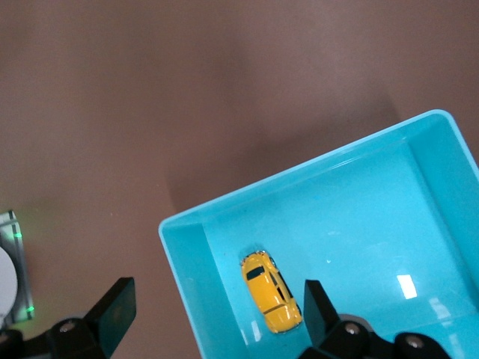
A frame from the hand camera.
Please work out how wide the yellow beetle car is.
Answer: 45 millimetres.
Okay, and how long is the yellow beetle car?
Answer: 103 millimetres.
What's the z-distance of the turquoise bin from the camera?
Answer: 351 millimetres.
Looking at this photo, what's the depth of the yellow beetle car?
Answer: 359 millimetres.
